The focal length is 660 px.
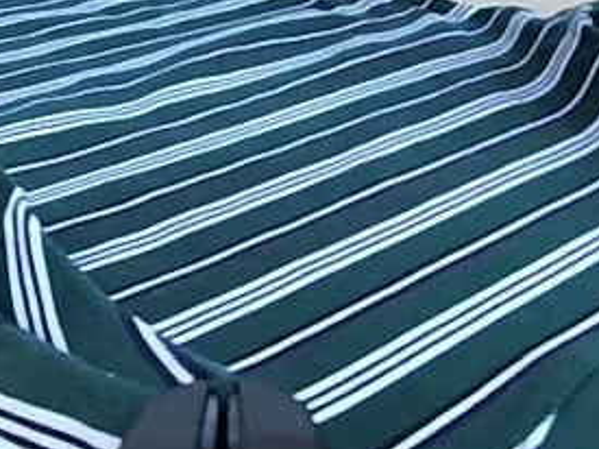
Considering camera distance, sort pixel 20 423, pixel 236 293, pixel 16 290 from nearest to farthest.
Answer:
pixel 20 423 < pixel 16 290 < pixel 236 293

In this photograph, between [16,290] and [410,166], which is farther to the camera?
[410,166]

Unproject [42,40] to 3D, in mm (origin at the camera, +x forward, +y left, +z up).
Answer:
(282, 109, 77)

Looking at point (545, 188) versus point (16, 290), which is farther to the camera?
point (545, 188)

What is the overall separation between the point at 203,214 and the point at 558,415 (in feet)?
0.349

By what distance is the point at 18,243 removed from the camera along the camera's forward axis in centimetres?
14.8

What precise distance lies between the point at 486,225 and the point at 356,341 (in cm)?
6.6

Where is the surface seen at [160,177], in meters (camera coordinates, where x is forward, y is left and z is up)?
(0.209, 0.044, 0.015)

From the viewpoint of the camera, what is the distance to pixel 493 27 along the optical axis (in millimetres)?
322

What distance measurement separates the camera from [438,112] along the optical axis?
0.856 feet

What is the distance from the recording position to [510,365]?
16.1 cm

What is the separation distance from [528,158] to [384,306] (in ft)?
0.310

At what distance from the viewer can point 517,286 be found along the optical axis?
0.607ft

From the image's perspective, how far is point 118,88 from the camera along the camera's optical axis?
25.3 centimetres

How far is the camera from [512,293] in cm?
18.2

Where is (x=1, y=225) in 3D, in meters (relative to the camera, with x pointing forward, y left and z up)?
(0.160, 0.075, 0.000)

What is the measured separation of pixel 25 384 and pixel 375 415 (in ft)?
0.248

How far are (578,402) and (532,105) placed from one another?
0.472 ft

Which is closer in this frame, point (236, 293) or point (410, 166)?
point (236, 293)

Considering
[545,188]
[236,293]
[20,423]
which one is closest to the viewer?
[20,423]

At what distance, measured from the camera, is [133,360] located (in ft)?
0.415

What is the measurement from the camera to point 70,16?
30.6 centimetres

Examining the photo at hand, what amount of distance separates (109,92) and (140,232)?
0.284ft
